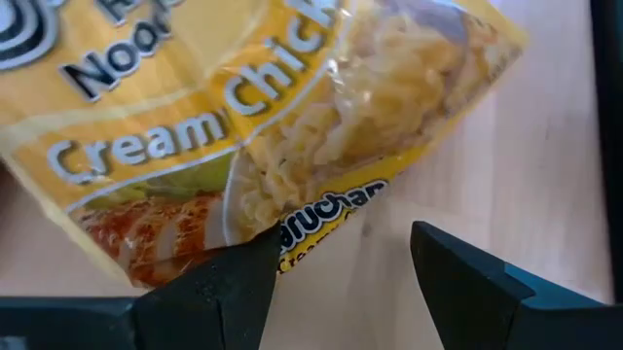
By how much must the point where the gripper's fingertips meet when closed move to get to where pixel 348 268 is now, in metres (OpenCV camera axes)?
(0.002, 0.014, 0.004)

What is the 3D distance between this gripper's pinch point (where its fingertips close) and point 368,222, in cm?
1.4

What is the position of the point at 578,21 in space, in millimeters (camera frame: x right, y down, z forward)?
(130, -77, 153)

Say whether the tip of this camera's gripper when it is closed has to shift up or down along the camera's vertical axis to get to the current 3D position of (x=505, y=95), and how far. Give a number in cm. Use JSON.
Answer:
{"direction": "up", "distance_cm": 5.6}

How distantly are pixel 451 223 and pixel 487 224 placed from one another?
1.4cm

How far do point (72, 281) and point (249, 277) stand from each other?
0.249 feet

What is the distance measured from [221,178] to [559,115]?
147mm

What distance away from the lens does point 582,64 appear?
14.6cm

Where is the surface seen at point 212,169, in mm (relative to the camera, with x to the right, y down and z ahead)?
(-24, -2, 75)

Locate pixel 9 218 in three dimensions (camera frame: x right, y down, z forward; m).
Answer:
(-0.109, 0.014, 0.112)

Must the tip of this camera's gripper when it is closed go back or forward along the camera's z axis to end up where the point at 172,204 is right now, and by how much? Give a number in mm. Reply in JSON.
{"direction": "back", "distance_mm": 33}

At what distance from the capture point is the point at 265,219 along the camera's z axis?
82 millimetres

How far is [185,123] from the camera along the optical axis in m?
0.073

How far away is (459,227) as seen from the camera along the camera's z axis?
0.121 meters

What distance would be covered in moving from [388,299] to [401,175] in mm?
47

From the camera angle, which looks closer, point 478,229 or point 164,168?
point 164,168

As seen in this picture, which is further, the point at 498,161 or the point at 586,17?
the point at 586,17

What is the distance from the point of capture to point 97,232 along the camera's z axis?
75mm

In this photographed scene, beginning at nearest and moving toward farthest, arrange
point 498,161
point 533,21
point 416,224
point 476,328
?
point 476,328 → point 416,224 → point 498,161 → point 533,21

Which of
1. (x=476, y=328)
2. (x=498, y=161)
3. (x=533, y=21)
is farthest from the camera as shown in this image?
(x=533, y=21)

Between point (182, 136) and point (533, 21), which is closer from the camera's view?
point (182, 136)

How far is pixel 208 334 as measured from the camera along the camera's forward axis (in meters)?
0.054

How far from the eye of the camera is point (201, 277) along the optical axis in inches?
2.58

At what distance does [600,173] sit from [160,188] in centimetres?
16.7

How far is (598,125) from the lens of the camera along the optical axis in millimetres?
137

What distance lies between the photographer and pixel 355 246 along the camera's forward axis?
11.6cm
